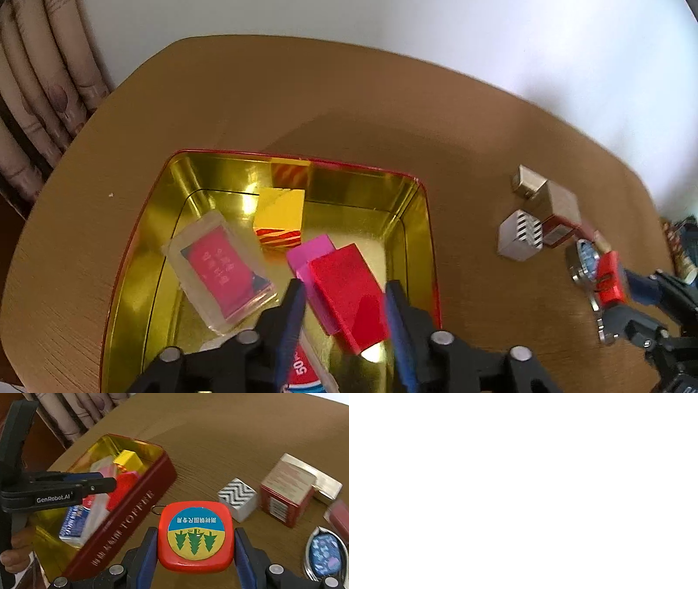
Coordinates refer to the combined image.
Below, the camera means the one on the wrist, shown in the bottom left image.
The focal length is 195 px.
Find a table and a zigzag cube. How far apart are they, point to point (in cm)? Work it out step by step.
Table: at (260, 420), depth ≈ 30.7 cm
Zigzag cube: at (238, 499), depth ≈ 19.1 cm
Difference across the image ≈ 13.9 cm
Depth difference = 30.7 − 19.1 = 11.6 cm
Total distance = √(difference across the image² + depth difference²) = √(13.9² + 11.6²) = 18.1 cm
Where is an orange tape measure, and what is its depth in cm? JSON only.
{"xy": [196, 536], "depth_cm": 9.8}
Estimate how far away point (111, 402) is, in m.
0.844
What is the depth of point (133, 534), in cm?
23.6
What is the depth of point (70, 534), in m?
0.218
